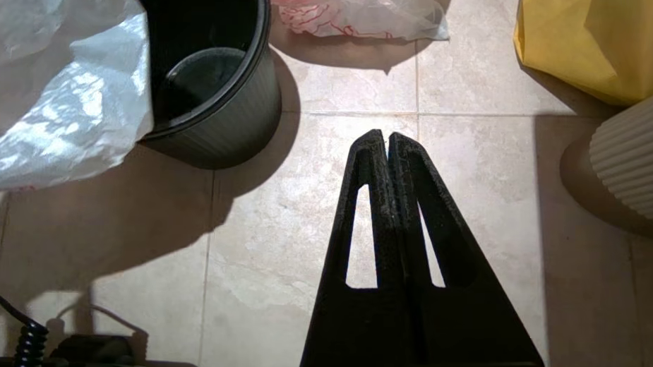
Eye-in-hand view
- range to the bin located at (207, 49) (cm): 71
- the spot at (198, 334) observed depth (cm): 66
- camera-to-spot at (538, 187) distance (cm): 66
